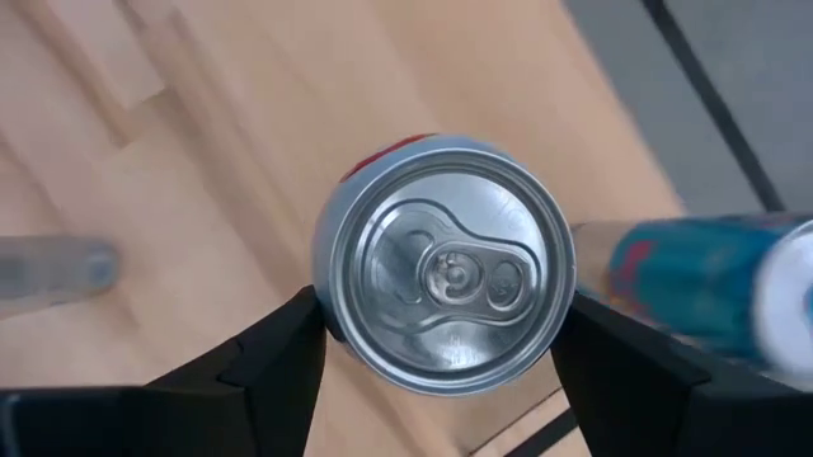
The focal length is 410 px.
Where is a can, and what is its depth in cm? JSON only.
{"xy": [445, 254], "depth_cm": 8.9}
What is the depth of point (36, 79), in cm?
34.8
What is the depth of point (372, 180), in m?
0.087
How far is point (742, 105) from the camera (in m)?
1.382
